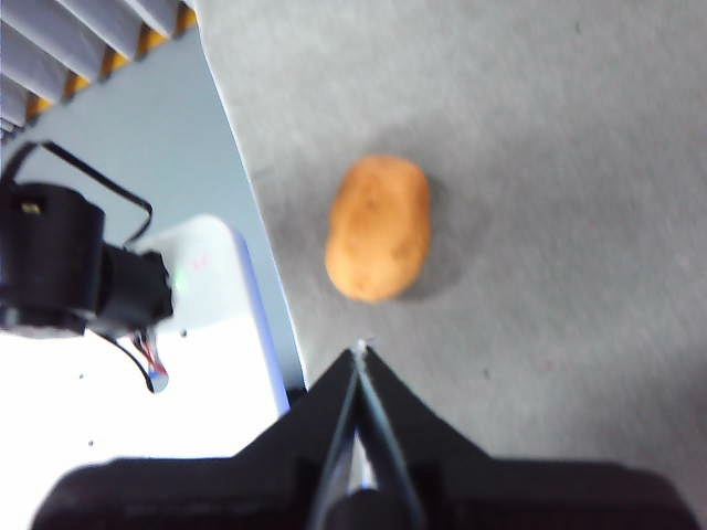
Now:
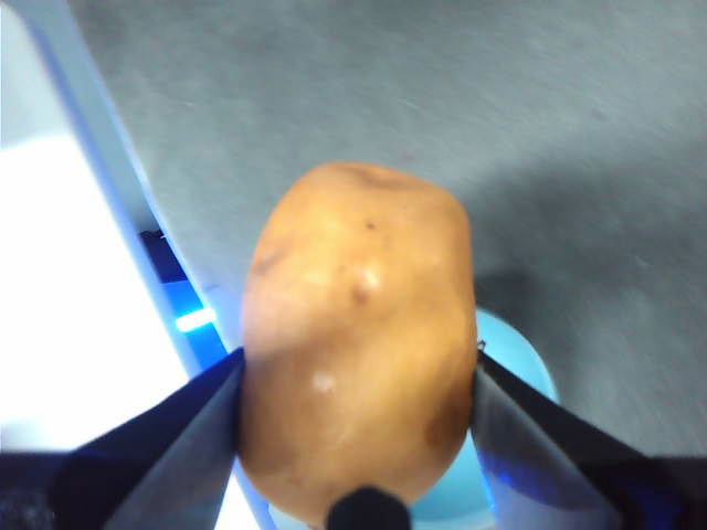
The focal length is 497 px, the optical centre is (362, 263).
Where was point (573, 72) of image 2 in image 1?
out of view
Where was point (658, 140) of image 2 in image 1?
out of view
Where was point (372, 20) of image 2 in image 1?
[518, 238]
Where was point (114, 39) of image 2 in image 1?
[300, 248]
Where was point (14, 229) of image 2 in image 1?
[197, 396]
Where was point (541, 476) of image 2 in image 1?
on the gripper
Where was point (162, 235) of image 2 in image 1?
hidden
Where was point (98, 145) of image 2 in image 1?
[274, 330]
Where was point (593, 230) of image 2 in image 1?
out of view
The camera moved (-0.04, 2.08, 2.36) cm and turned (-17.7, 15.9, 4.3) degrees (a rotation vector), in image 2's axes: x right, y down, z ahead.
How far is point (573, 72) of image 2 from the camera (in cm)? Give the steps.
Match in image 1: out of view, so can't triangulate
Depth by eye ≈ 28.3 cm
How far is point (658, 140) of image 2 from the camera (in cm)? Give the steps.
Match in image 1: out of view, so can't triangulate
Depth by eye ≈ 28.6 cm
